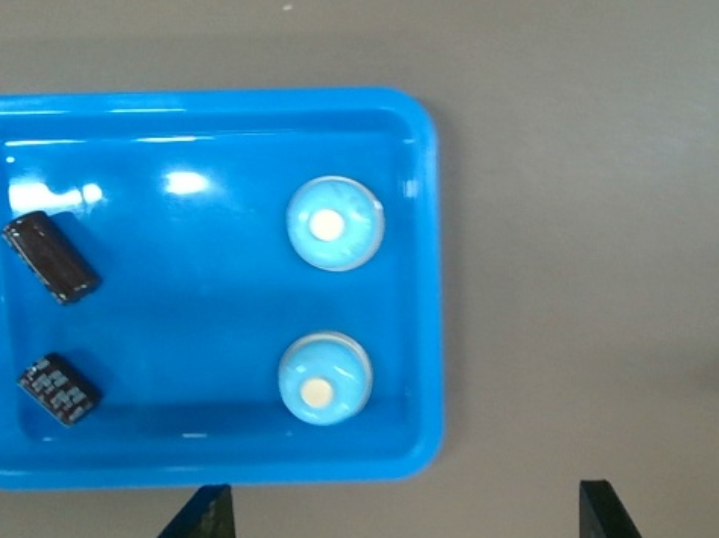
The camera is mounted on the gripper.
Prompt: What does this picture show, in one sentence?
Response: It shows a blue tray holding two dark, cylinder-like items and two round light-blue items, seen from above on a grey-brown surface.

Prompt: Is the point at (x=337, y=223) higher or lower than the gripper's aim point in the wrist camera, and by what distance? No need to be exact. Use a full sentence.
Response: The gripper's vertical error to the point at (x=337, y=223), expressed in its own frame, is 3 inches up.

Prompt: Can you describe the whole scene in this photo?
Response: A glossy blue tray lies on a plain grey-brown surface and runs off the left edge of the photo. Inside it are two dark, cylinder-like items on the left and two round light-blue items with pale centres on the right. Dark gripper tips poke in at the bottom edge.

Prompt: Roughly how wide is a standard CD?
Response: A standard CD is about 12 centimetres across.

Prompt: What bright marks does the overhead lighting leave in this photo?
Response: The light leaves shiny white reflections on the glossy surface near the upper left.

